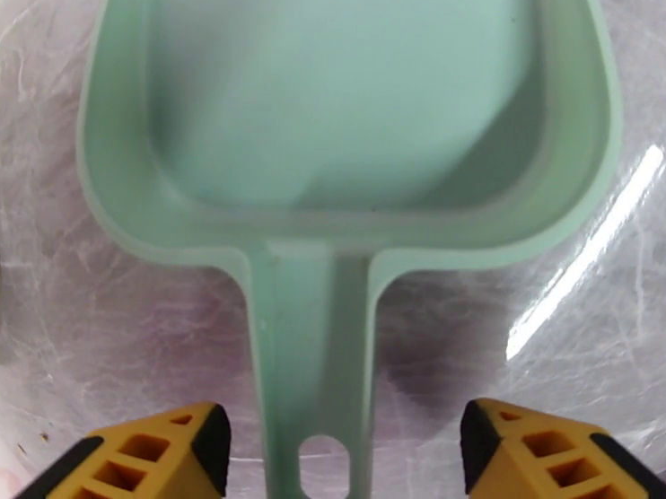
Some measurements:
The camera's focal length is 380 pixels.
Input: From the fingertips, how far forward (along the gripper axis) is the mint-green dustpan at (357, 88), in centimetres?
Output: 4.6 cm
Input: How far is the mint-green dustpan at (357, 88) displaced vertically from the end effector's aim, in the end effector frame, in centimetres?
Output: 7.5 cm up
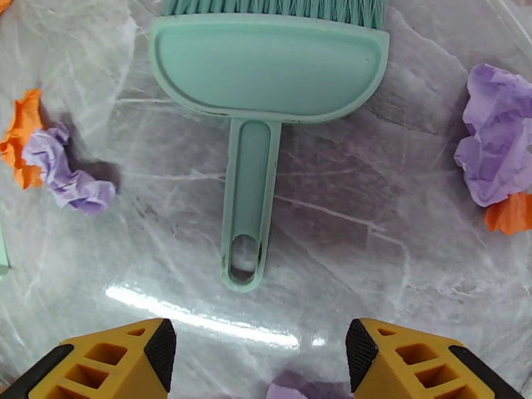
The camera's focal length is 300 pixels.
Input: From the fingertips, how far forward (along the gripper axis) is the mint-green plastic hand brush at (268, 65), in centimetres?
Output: 8.9 cm
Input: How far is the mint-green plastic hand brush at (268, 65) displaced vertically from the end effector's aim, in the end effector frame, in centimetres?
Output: 7.4 cm up
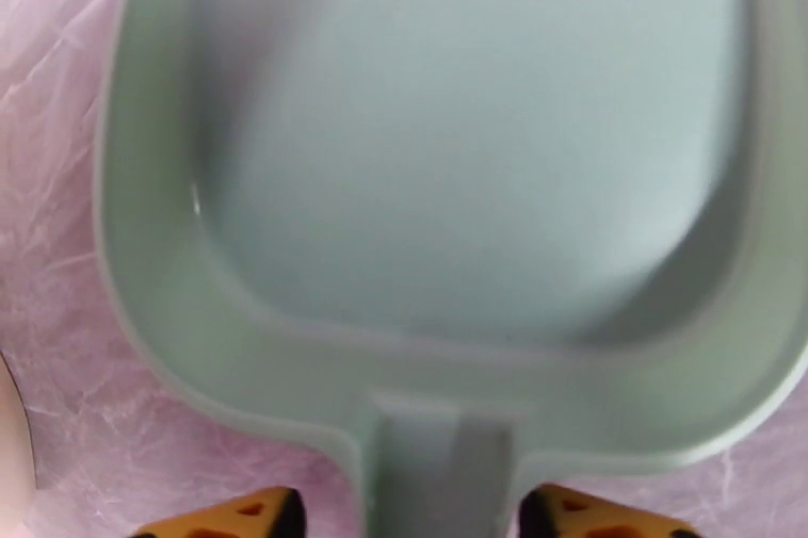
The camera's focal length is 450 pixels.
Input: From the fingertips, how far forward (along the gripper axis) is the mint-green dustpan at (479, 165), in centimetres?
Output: 2.5 cm
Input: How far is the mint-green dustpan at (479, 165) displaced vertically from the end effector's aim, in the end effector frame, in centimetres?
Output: 6.7 cm up
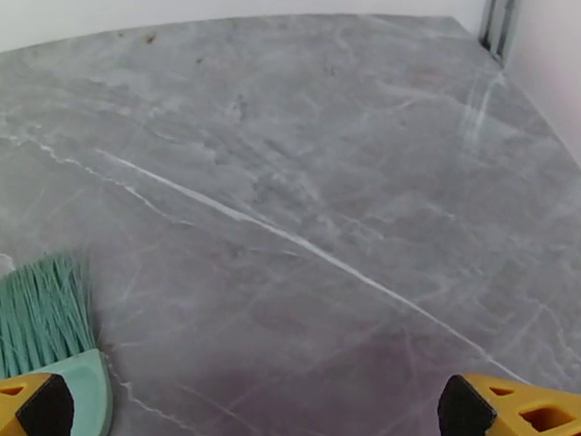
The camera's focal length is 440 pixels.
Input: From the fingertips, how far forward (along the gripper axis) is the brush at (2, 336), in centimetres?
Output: 7.4 cm
